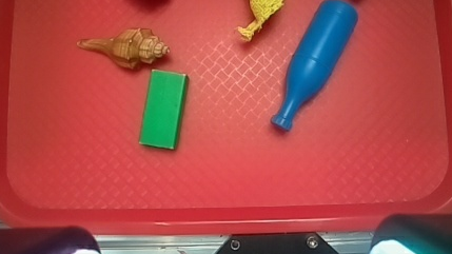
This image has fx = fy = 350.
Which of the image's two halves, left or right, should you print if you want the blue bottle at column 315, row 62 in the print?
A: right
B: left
A: right
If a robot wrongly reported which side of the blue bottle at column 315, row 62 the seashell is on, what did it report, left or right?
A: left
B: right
B: right
